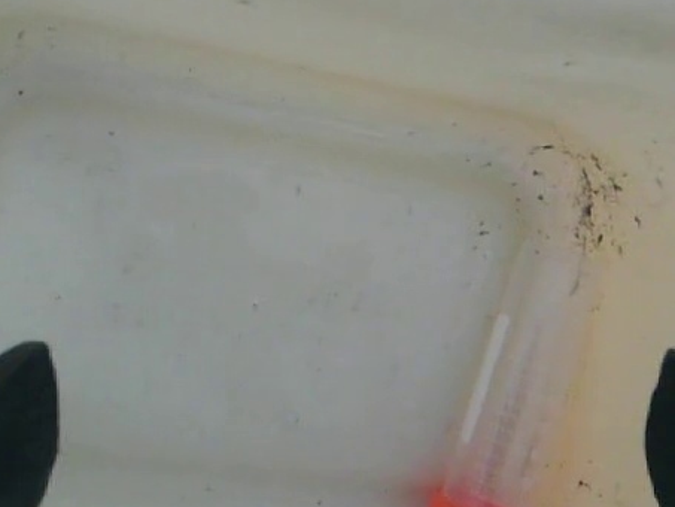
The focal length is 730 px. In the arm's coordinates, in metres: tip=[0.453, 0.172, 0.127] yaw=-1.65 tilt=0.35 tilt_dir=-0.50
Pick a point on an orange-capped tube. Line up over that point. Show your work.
Orange-capped tube: at (516, 398)
Where the gripper would land: (301, 281)
Offset right in the picture ≈ 0.074 m
Offset up in the picture ≈ -0.040 m
Picture right, in the arm's axes = (cos(yaw), sin(yaw)) = (cos(-1.65), sin(-1.65)) = (-0.079, -0.997)
Picture up, in the arm's axes = (-sin(yaw), cos(yaw)) = (0.997, -0.079)
Move = offset right × picture right + offset up × picture up = 0.074 × (-0.079, -0.997) + (-0.040) × (0.997, -0.079) = (-0.046, -0.071) m
New position = tip + move = (0.453, 0.172) + (-0.046, -0.071) = (0.407, 0.101) m
Length of the move = √((-0.046)² + (-0.071)²) = 0.085 m
Lined up before moving (within 0.02 m)? 0.085 ≥ 0.02, so no
